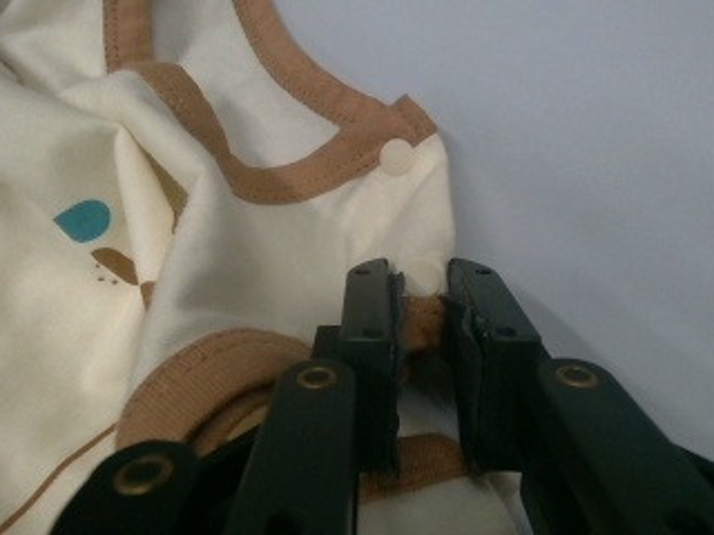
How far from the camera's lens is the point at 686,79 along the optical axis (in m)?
0.12

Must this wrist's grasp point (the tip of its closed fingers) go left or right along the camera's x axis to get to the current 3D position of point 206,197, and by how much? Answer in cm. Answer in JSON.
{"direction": "left", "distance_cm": 4.6}

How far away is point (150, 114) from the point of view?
11.9cm

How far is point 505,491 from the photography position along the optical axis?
0.08 m

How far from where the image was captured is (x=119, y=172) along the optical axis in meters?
0.12

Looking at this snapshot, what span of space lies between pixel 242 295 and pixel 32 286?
0.06 metres

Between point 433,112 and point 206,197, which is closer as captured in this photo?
point 206,197

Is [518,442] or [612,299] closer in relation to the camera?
[518,442]

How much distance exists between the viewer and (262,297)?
0.10 m

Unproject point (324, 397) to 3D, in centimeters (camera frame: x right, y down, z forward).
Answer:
(-0.4, 1.7, 6.3)

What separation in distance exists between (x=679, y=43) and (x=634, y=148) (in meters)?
0.04

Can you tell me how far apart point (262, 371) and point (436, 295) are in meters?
0.04

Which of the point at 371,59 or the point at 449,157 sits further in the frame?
the point at 371,59

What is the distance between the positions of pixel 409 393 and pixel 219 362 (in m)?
0.04

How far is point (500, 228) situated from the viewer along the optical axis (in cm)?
11.7

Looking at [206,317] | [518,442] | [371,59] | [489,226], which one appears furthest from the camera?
[371,59]

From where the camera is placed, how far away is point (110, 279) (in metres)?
0.12

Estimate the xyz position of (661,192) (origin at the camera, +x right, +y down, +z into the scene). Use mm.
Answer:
(72, -18, 111)

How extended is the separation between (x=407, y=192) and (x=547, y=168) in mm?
40

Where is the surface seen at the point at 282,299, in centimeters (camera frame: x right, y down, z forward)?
(-1.6, 0.7, 10.4)

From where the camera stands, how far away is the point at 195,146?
117 mm

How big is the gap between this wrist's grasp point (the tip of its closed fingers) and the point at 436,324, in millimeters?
20

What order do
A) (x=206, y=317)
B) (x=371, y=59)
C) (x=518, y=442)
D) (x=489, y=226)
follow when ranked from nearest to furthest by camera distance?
(x=518, y=442) → (x=206, y=317) → (x=489, y=226) → (x=371, y=59)

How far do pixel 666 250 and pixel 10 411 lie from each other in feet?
0.49

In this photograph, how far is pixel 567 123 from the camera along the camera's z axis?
0.401 feet

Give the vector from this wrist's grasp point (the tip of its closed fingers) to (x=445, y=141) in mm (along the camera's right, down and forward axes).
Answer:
(9, -39, 11)

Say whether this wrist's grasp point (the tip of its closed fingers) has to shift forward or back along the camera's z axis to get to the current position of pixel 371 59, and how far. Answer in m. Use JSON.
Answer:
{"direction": "forward", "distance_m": 0.032}
